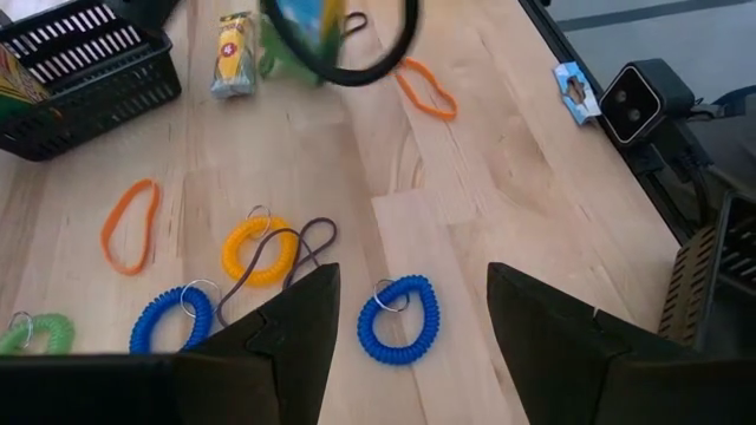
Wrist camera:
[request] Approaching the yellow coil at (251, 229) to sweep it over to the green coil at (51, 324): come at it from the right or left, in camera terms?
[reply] right
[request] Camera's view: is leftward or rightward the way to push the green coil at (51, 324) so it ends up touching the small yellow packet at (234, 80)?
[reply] rightward
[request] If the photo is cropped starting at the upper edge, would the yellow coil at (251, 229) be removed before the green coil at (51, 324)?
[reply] yes
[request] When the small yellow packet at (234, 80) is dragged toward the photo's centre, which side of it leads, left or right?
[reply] right
